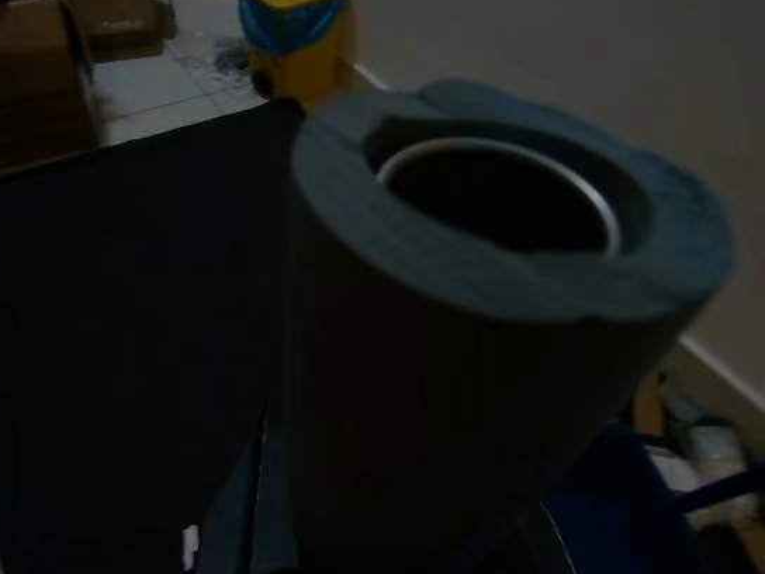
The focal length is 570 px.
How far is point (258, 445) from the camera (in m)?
0.086
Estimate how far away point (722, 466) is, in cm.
81.0
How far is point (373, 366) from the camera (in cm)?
4.8
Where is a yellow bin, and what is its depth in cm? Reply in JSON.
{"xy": [291, 9], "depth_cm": 119.5}
